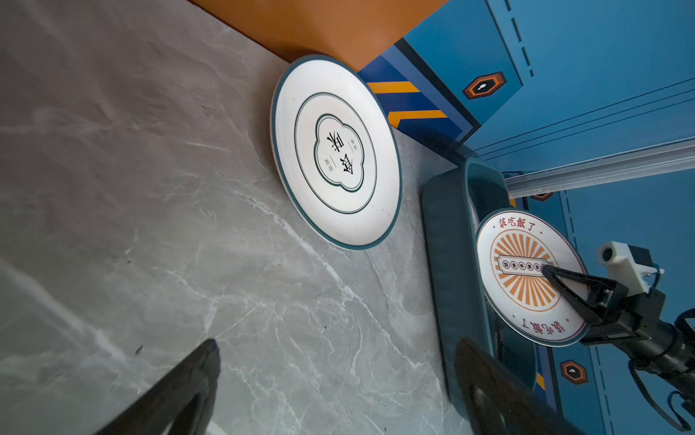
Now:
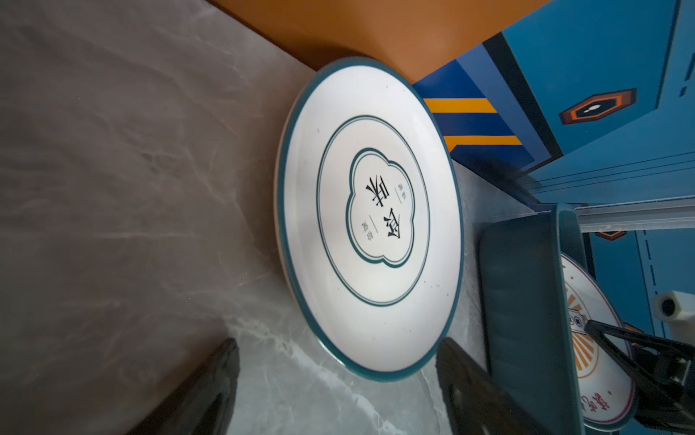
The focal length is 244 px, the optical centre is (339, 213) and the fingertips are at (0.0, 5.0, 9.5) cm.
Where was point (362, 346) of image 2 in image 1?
[328, 227]
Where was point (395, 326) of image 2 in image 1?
[350, 226]
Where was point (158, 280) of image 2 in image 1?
[213, 169]
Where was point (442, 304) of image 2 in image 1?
[384, 220]
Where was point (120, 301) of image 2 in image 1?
[197, 175]
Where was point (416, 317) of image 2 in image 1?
[365, 225]
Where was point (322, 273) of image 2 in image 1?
[300, 182]
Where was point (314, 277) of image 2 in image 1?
[295, 182]
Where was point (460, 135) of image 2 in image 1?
[401, 110]
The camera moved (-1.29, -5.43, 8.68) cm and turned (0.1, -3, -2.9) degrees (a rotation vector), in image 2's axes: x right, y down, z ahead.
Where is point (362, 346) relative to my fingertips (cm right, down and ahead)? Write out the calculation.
Same point in image 1: (328, 227)
Lens distortion: small
With the camera's turn undone = (328, 227) rotated by (-0.1, 3, 2.9) degrees = (340, 227)
Shift in y = 227 - 346 = -119 px
Pixels from centre = 227 - 213 = 14 px
Depth = (focal length * move down - pixels from centre * move ahead) / shift = (244 * (-5.43) - 14 * 8.68) / (-119) = (-1324.92 - 121.52) / (-119) = -1446.44 / (-119) = 12.2 cm
Right of the camera ≈ 1.1 cm
Down from the camera ≈ 6.3 cm
From the fingertips = (right, down, depth) - fingertips = (1.1, 6.3, 12.2) - (0.0, 5.0, 9.5) = (1.1, 1.3, 2.7) cm
Between the fingers? no
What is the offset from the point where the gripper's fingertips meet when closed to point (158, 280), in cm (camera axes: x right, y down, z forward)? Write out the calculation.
Same point in image 1: (213, 169)
Lens distortion: small
With the camera's turn undone = (213, 169) rotated by (-0.1, 3, 2.9) degrees = (231, 165)
Shift in y = 165 - 280 = -115 px
Pixels from centre = 165 - 213 = -48 px
Depth = (focal length * move down - pixels from centre * move ahead) / shift = (244 * (-5.43) - (-48) * 8.68) / (-115) = (-1324.92 - (-416.64)) / (-115) = -908.28 / (-115) = 7.9 cm
Right of the camera ≈ -5.8 cm
Down from the camera ≈ 2.0 cm
From the fingertips = (right, down, depth) - fingertips = (-5.8, 2.0, 7.9) - (0.0, 5.0, 9.5) = (-5.8, -3.0, -1.6) cm
Between the fingers? no
